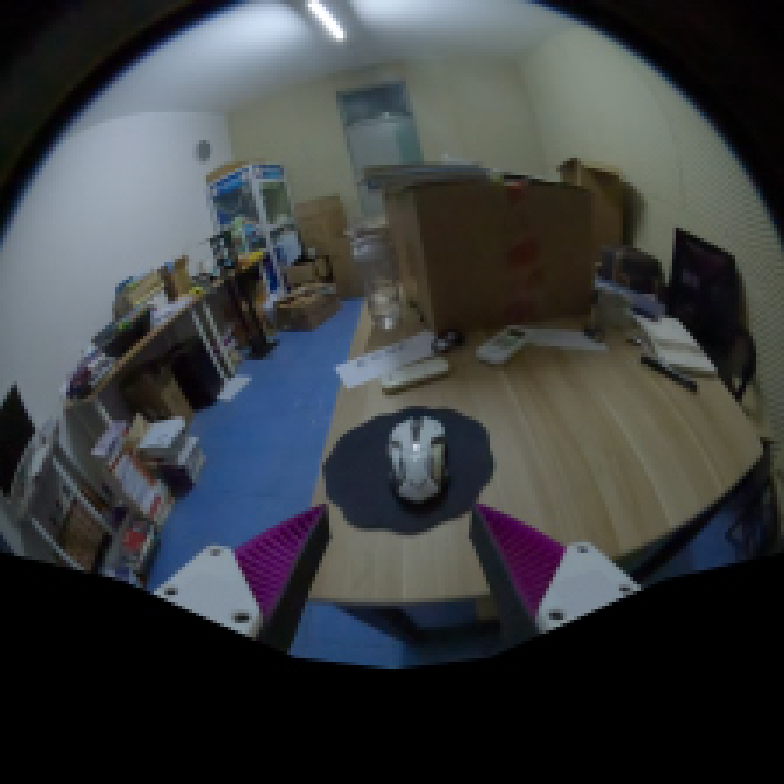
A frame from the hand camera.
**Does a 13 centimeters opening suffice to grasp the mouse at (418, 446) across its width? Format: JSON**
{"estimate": true}

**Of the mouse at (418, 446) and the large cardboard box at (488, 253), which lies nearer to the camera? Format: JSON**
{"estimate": "mouse"}

